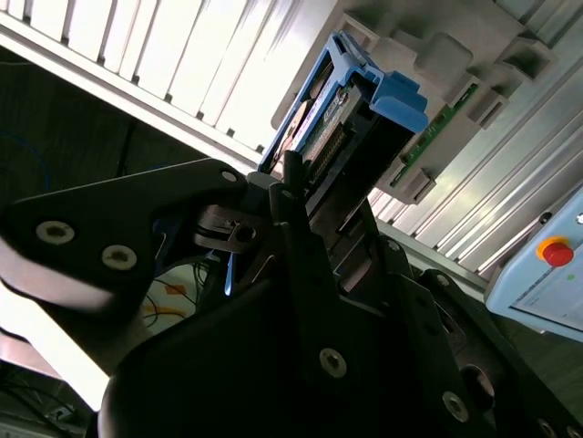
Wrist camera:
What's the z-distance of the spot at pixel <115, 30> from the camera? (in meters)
0.38 metres
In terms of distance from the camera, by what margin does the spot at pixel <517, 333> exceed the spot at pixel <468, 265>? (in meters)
1.28 metres
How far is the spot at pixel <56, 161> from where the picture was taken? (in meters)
1.36 metres
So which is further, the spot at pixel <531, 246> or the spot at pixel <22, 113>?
the spot at pixel <22, 113>
